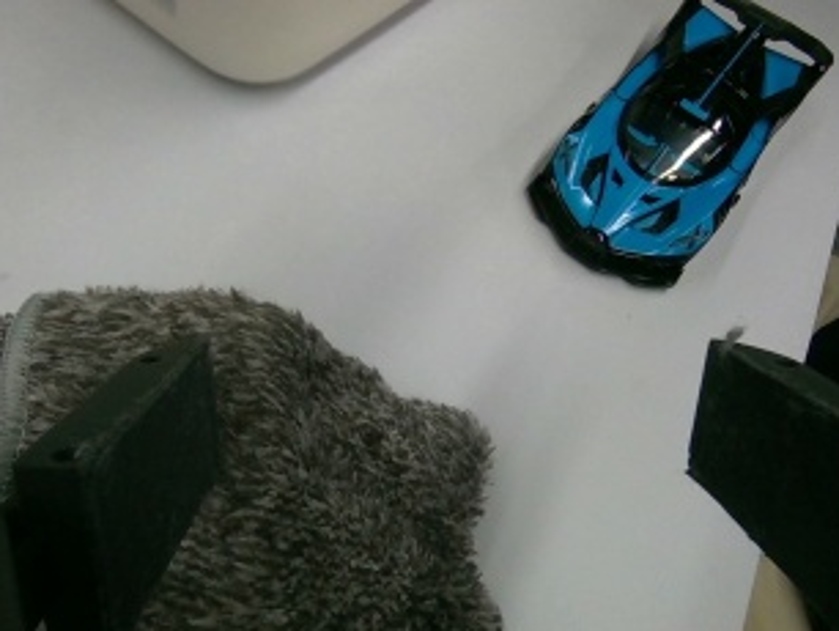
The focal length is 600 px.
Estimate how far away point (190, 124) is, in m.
0.234
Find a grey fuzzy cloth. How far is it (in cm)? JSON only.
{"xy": [324, 566], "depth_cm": 11.7}
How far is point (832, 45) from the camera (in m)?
0.315
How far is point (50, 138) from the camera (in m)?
0.223
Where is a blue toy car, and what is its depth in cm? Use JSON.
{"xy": [640, 182], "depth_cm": 22.0}
